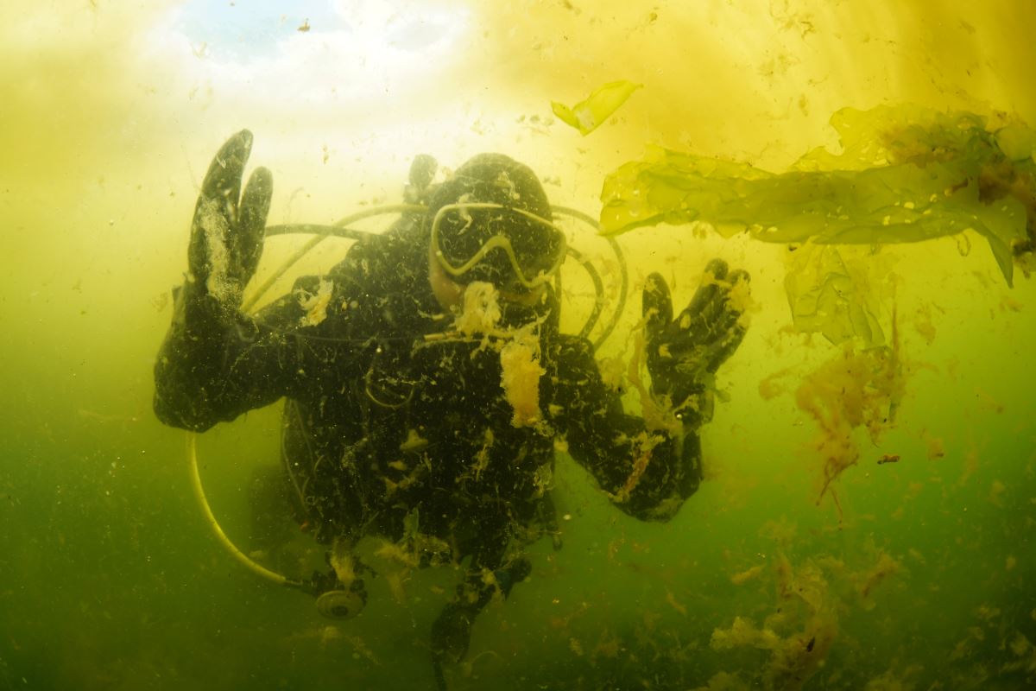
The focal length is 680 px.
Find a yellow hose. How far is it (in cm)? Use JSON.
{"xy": [216, 523], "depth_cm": 91.8}
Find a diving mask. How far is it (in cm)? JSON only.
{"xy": [496, 244], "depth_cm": 81.0}
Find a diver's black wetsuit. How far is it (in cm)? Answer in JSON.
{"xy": [411, 405], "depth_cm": 82.3}
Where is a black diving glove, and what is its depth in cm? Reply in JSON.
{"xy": [227, 227], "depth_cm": 86.4}
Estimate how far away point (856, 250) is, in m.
0.912
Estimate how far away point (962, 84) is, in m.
0.968
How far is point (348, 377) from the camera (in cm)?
83.3
